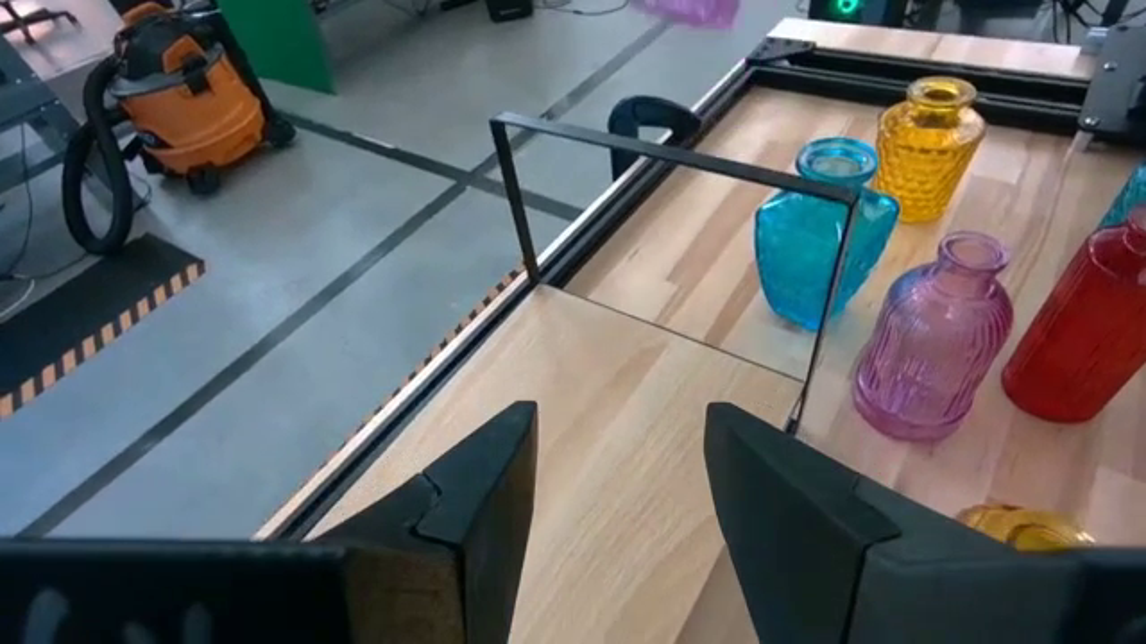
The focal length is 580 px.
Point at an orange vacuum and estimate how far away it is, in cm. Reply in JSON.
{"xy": [176, 77], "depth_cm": 219.9}
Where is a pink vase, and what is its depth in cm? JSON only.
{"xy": [933, 347], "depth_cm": 30.5}
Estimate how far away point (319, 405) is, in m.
1.563
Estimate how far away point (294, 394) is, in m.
1.600
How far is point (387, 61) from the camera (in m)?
3.103
